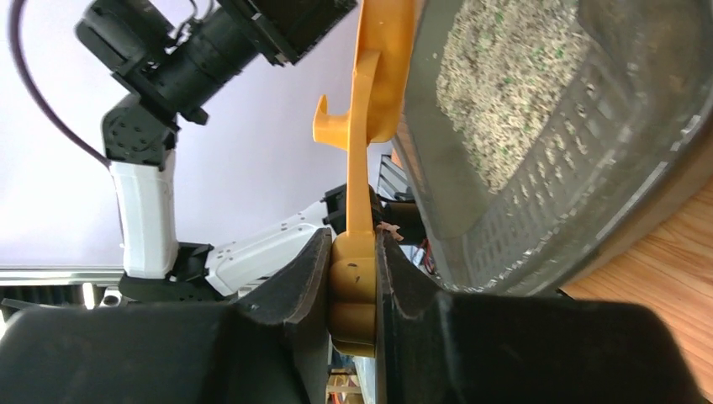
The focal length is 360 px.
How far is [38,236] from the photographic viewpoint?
744 millimetres

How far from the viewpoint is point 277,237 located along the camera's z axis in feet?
1.630

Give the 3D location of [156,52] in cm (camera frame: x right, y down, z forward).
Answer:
(-18.7, -14.0, 34.1)

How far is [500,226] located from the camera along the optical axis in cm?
24.9

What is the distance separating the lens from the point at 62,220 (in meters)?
0.740

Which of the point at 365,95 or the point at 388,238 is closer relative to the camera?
the point at 388,238

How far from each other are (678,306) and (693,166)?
96 millimetres

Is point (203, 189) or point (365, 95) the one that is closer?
point (365, 95)

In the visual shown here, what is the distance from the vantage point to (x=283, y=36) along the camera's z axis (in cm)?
33.5

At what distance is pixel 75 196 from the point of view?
72.6cm

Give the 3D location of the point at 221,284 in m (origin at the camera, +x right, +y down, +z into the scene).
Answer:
(-0.182, 0.117, 0.500)

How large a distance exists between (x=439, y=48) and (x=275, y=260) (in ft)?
1.155

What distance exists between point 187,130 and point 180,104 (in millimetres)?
370

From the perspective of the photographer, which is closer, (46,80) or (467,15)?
(467,15)

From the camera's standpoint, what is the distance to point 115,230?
2.521 ft

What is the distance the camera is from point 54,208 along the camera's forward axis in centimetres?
72.8

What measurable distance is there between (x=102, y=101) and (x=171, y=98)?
43.1 centimetres

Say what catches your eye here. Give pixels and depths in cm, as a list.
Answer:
- yellow litter scoop [370,126]: 19.3 cm
